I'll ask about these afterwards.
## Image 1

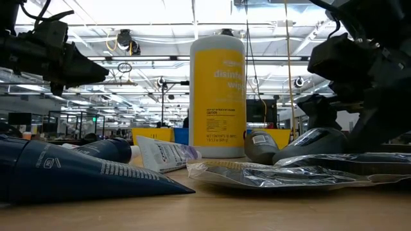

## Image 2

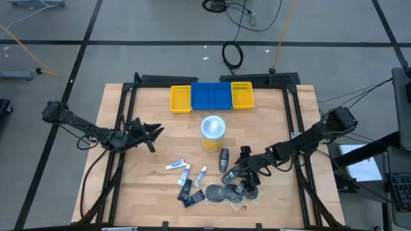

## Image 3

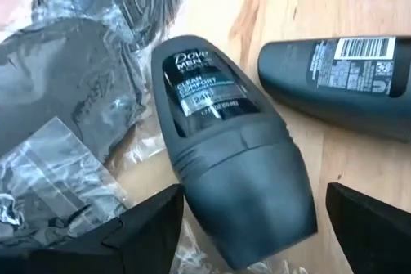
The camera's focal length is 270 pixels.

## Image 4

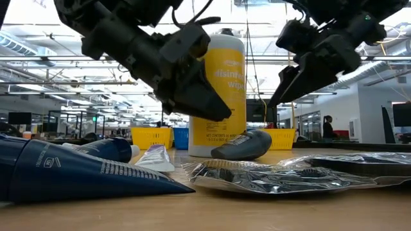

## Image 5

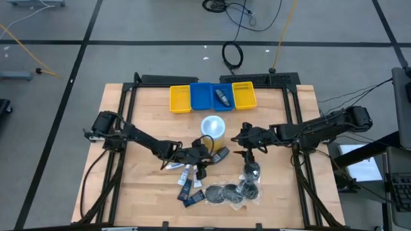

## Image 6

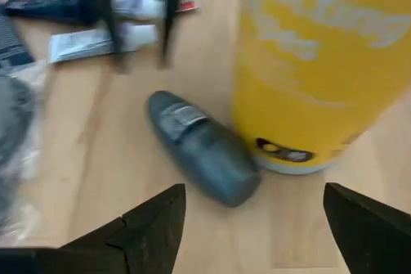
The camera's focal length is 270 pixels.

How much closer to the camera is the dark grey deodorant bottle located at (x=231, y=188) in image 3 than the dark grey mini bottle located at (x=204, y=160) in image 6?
0.082 m
